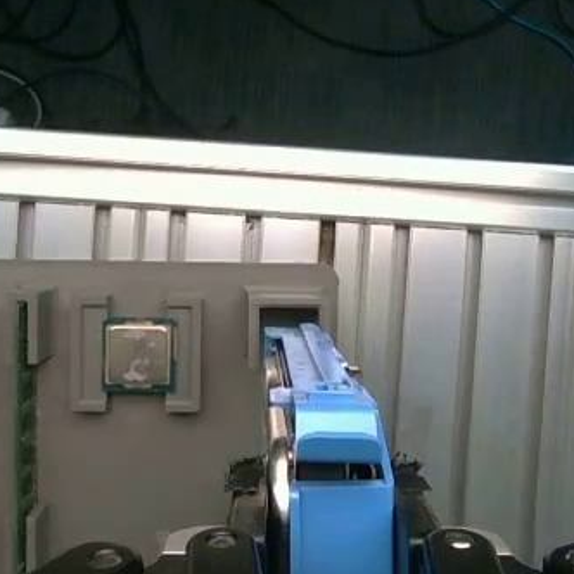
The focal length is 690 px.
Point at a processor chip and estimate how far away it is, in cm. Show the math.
Position in the image: (135, 343)
Edge pixels: (139, 320), (139, 391)
Size in the image = 391 - 320 = 71 px
Physical size ≈ 3.6 cm
Distance from the camera = focal length * physical size / size in the image = 690 * 3.6 / 71 = 35.0 cm
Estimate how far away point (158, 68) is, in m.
1.185
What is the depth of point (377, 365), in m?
0.366
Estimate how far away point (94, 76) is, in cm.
118.3
